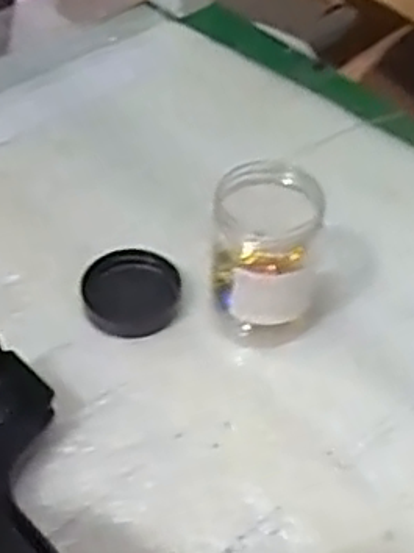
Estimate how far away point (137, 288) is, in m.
0.53
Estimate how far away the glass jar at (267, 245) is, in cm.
49.6
